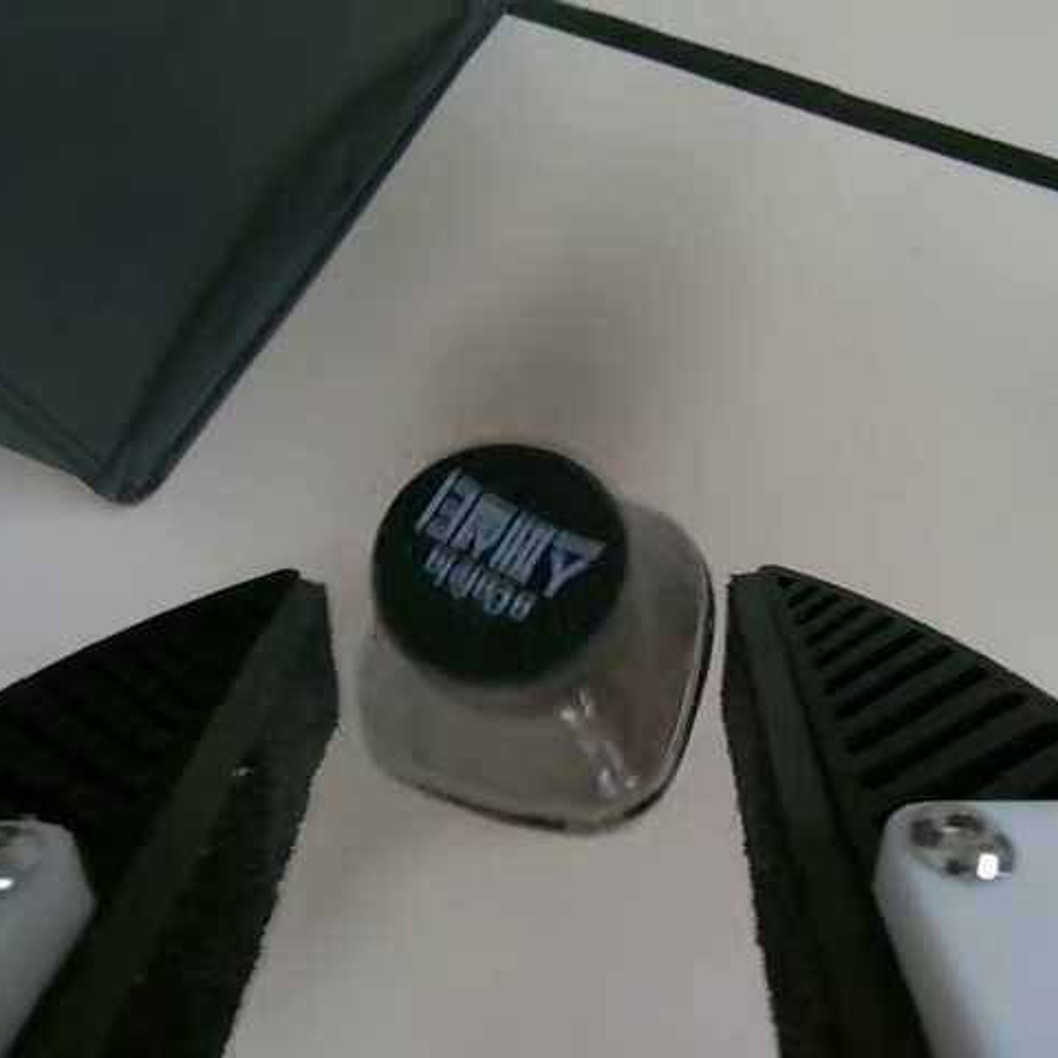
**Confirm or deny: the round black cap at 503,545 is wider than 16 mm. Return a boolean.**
True

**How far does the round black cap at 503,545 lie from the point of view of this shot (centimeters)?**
12.5 cm.

